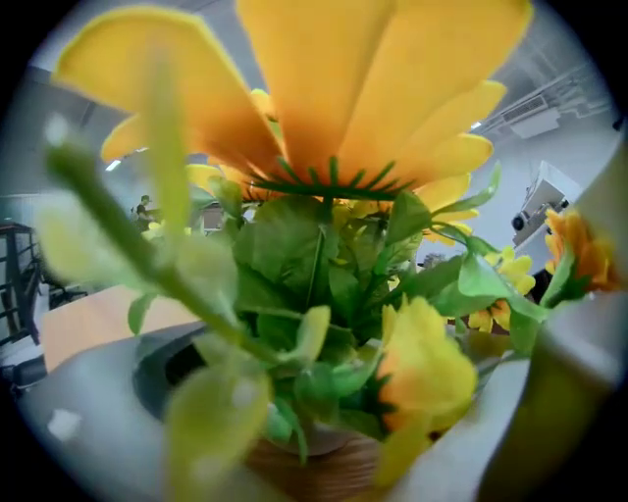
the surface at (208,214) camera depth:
325.4 centimeters
